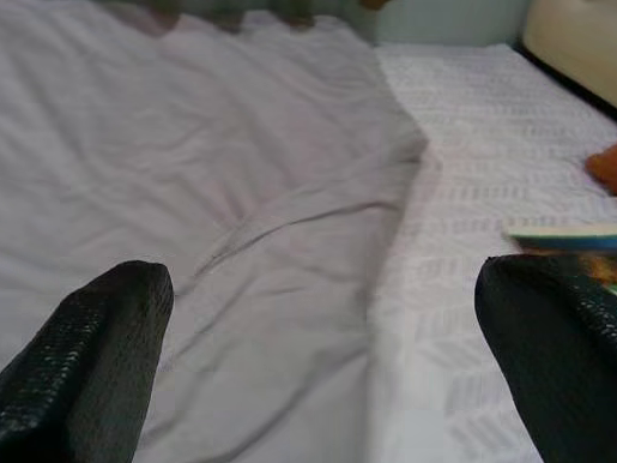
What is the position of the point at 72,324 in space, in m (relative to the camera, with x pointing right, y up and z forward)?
(-0.034, -0.013, 0.068)

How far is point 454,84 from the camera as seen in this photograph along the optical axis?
3.122 ft

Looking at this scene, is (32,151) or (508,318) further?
(32,151)

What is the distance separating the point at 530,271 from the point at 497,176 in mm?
674

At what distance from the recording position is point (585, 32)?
0.95 metres

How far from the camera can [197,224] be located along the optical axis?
511 millimetres

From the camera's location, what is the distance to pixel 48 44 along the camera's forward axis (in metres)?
0.78

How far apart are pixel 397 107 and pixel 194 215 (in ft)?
1.38

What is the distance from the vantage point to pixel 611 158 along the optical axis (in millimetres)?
713

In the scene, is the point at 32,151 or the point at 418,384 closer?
the point at 418,384

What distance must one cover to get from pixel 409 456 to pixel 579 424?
33.3cm

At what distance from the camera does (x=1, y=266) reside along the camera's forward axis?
0.43 meters

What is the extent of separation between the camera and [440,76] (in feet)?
3.20

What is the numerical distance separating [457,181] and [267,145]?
0.27 metres

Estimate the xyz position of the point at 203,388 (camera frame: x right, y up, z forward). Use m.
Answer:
(-0.076, -0.112, 0.343)

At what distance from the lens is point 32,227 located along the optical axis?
476mm

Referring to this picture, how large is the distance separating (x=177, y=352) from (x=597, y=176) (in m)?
0.67

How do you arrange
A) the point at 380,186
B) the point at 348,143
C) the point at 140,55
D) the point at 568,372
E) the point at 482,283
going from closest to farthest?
the point at 568,372 < the point at 482,283 < the point at 380,186 < the point at 348,143 < the point at 140,55

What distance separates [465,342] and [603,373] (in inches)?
16.37

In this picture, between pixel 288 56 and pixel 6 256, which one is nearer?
pixel 6 256

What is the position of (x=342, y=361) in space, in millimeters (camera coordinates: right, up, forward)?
(25, -97, 361)

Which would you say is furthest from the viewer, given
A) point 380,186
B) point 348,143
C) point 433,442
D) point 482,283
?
point 348,143

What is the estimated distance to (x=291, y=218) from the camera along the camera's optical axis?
473 millimetres
